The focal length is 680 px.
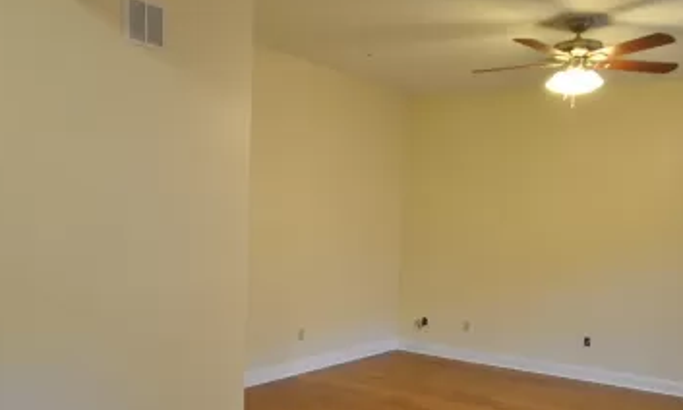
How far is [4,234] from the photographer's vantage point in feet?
9.84

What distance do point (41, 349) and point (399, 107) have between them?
5118 mm

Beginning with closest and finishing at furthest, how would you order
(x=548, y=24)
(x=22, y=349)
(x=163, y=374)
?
(x=22, y=349) < (x=163, y=374) < (x=548, y=24)

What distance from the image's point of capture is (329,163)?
6.57m

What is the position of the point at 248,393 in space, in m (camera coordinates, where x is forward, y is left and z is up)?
(5.52, 0.78, -1.59)

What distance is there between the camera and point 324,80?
6474 millimetres

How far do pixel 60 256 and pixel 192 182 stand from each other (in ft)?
2.89

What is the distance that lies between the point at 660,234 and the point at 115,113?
4897 mm

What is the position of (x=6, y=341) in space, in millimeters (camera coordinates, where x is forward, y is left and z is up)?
(2999, 1521, -623)

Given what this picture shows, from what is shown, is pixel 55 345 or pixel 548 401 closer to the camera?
pixel 55 345

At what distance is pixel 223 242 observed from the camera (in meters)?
4.04

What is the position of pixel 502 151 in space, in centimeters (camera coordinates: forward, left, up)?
(706, -163, 51)

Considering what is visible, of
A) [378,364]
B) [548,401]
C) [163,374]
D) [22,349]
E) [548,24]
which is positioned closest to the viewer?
[22,349]

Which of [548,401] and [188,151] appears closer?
[188,151]

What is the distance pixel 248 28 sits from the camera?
162 inches

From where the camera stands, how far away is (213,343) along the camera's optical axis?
13.1ft

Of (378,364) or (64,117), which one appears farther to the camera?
(378,364)

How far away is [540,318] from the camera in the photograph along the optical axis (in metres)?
6.75

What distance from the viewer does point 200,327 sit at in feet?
12.8

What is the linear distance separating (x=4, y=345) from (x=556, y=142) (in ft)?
17.5

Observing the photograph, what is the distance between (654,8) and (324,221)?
10.9 feet

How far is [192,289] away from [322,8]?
198 cm

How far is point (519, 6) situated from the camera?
4.23 m
